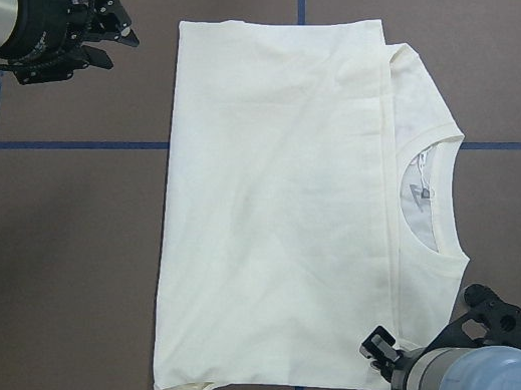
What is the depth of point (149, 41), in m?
0.954
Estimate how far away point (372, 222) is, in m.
0.856
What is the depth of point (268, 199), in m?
0.863
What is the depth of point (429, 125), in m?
0.902
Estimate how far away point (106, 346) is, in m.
0.806
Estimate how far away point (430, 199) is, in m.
0.864
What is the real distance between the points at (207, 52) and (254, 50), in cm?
6.2
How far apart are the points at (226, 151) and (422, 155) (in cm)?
24.8
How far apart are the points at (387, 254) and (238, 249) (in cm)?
17.9
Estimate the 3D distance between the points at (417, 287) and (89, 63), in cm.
43.9
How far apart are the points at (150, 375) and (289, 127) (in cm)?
34.8
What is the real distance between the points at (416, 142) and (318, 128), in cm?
12.6
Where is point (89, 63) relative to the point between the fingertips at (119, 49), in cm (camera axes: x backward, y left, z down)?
2.8, 2.4, 2.2
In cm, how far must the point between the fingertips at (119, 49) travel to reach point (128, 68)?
17.9
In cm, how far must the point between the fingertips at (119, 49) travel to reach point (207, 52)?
18.3
